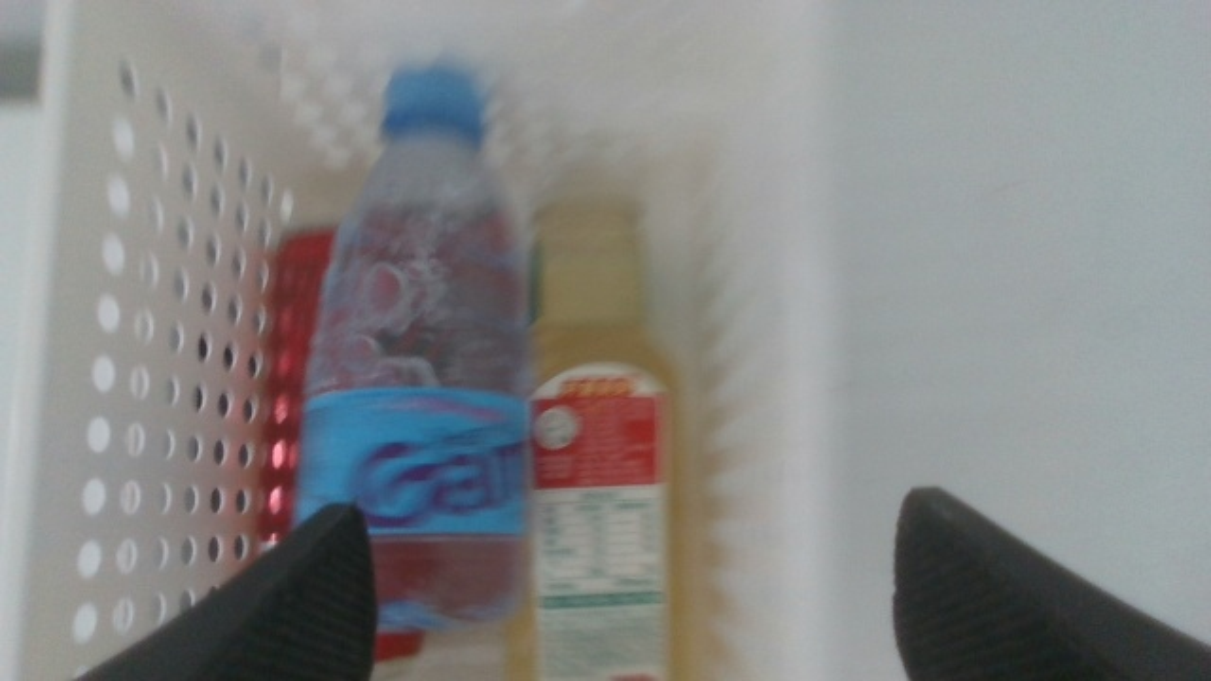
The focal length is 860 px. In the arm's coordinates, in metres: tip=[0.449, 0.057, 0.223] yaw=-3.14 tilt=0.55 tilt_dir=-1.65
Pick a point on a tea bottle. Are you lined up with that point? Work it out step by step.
Tea bottle: pixel (604, 471)
Where the gripper would land: (602, 531)
Offset right in the image ≈ 0.001 m
Offset up in the image ≈ 0.017 m
Image right, in the arm's axes = (cos(yaw), sin(yaw)) = (cos(-3.14), sin(-3.14)) = (-1.000, -0.002)
Image up, in the arm's axes = (-sin(yaw), cos(yaw)) = (0.002, -1.000)
Move = offset right × image right + offset up × image up = 0.001 × (-1.000, -0.002) + 0.017 × (0.002, -1.000) = (-0.001, -0.017) m
Target = tip + move = (0.449, 0.057) + (-0.001, -0.017) = (0.448, 0.040) m
Distance to move = √((-0.001)² + (-0.017)²) = 0.017 m
Lined up (within 0.02 m)? 0.017 < 0.02, so yes
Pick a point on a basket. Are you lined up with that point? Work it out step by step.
Basket: pixel (114, 379)
Where the gripper would land: (602, 531)
Offset right in the image ≈ -0.125 m
Offset up in the image ≈ 0.043 m
Image right, in the arm's axes = (cos(yaw), sin(yaw)) = (cos(-3.14), sin(-3.14)) = (-1.000, -0.002)
Image up, in the arm's axes = (-sin(yaw), cos(yaw)) = (0.002, -1.000)
Move = offset right × image right + offset up × image up = -0.125 × (-1.000, -0.002) + 0.043 × (0.002, -1.000) = (0.125, -0.043) m
Target = tip + move = (0.449, 0.057) + (0.125, -0.043) = (0.574, 0.014) m
Distance to move = √(0.125² + (-0.043)²) = 0.132 m
Lined up (within 0.02 m)? 0.132 ≥ 0.02, so no
